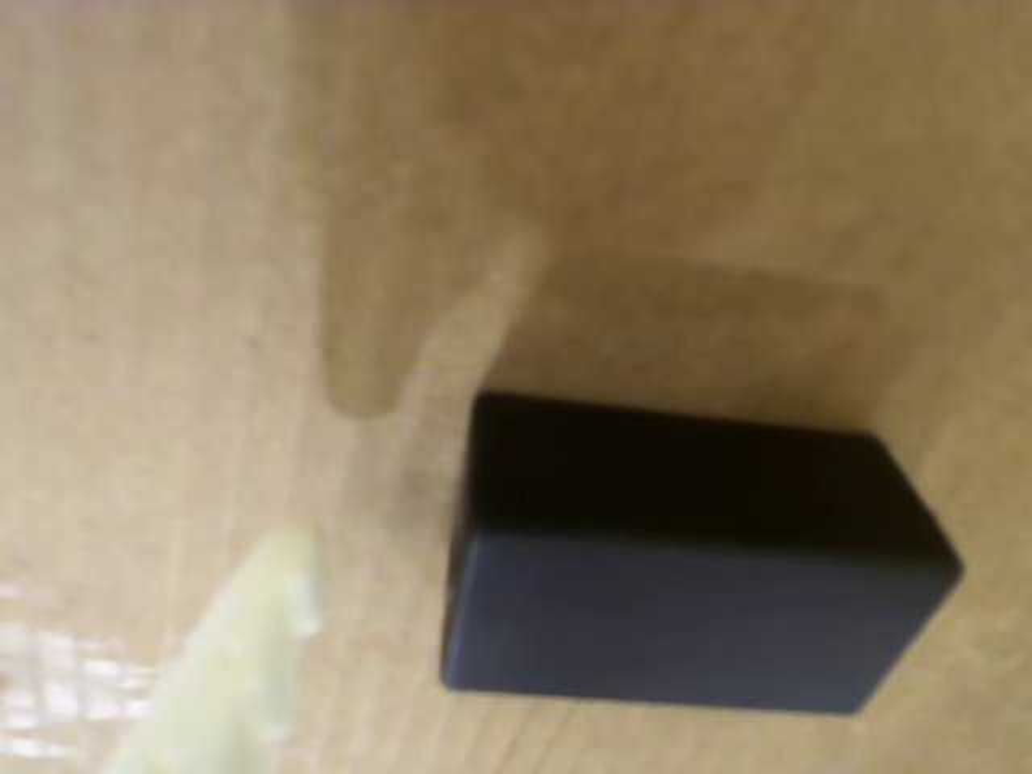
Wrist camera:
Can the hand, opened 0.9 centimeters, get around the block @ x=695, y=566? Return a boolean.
False
